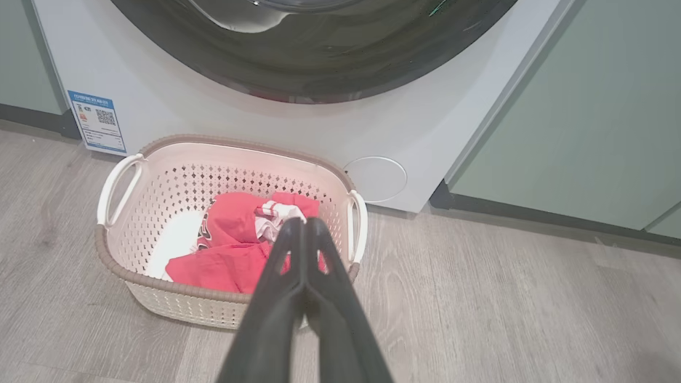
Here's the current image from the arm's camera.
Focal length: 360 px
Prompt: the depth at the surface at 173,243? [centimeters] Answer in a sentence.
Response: The camera's distance to the surface at 173,243 comes out to 53.2 cm.

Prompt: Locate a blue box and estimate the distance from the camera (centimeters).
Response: I don't see the blue box anywhere in the frame.

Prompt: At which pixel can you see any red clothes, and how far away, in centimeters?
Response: 228,254, 45.1 cm

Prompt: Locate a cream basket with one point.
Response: 170,181

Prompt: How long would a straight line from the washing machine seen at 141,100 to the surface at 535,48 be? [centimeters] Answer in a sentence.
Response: The vector from the washing machine seen at 141,100 to the surface at 535,48 has a length of 54.8 cm.

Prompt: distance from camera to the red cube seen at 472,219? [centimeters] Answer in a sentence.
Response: This photo doesn't show any red cube.

